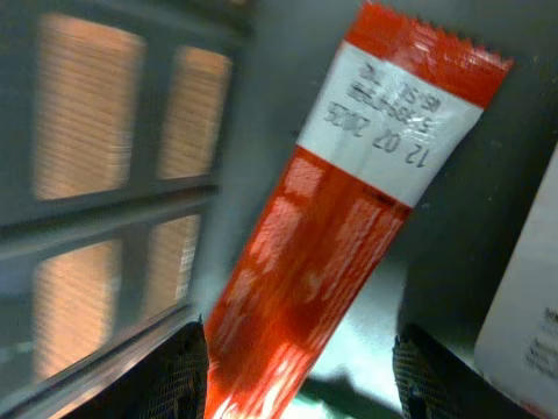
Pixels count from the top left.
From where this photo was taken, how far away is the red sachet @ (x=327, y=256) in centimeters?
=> 9 centimetres.
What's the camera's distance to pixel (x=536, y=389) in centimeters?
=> 6 centimetres.
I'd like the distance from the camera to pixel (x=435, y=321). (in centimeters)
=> 9 centimetres.
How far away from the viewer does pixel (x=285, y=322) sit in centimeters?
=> 9 centimetres.
